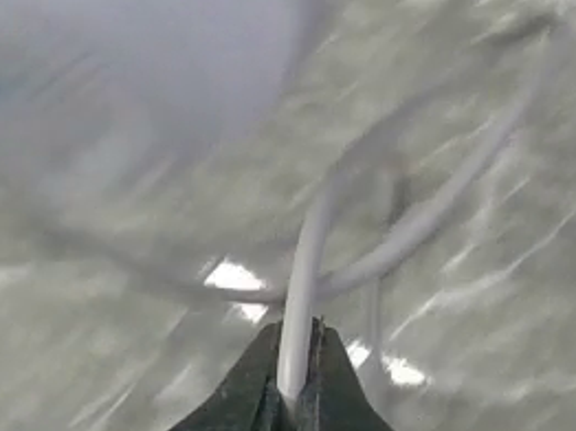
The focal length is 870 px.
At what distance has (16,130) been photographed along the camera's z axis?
0.450ft

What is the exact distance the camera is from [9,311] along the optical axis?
40.6cm

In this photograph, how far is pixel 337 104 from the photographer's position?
0.39m

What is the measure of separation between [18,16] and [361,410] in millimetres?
68

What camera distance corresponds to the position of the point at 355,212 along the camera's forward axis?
366 millimetres

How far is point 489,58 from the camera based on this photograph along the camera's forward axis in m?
0.38

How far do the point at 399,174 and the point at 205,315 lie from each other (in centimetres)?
10.2

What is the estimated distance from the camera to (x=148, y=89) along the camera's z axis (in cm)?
12.6

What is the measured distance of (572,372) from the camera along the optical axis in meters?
0.31

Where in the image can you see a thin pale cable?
(308,256)

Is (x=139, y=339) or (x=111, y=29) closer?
(x=111, y=29)

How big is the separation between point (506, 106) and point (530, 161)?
28 mm

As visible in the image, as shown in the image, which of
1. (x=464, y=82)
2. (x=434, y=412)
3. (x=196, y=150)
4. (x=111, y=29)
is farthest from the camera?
(x=464, y=82)

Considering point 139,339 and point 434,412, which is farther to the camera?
point 139,339

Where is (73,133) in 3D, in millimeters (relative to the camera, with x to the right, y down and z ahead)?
(-33, -13, 135)

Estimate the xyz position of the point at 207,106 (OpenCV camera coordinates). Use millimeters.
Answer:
(-12, -16, 132)

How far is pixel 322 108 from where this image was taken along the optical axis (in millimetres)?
393

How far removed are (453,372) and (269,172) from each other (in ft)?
0.41
